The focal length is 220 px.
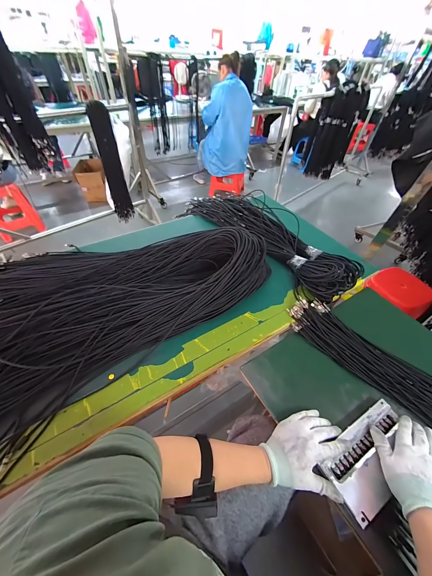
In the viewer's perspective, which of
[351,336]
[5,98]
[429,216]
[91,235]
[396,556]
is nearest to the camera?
[396,556]

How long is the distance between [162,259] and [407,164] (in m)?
1.041

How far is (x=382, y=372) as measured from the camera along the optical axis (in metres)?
0.505

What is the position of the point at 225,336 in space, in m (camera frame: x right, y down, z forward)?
(0.024, 0.120, 0.552)

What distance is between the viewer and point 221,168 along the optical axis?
225.3 centimetres

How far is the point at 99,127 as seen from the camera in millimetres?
1375

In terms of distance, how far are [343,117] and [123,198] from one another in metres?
1.994

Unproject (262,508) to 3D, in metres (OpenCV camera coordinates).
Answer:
(0.083, 0.398, 0.401)

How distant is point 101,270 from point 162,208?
1.857m

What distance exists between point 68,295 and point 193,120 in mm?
2406

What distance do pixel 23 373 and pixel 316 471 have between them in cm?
58.1

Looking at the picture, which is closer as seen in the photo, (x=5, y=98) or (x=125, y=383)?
(x=125, y=383)

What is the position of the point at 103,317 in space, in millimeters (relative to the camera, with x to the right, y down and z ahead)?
(-255, 66, 502)

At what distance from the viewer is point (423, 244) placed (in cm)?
137.1

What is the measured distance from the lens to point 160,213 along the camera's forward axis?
2.279m

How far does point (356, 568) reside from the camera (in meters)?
0.584

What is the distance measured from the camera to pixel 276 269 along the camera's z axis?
0.696m

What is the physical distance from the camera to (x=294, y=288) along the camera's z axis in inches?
25.92

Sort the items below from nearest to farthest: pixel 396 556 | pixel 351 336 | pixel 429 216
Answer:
1. pixel 396 556
2. pixel 351 336
3. pixel 429 216

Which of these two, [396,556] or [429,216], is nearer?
[396,556]

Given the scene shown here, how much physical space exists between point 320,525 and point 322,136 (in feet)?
8.378

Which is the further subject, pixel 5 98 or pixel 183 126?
pixel 183 126

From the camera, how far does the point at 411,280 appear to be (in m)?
1.159
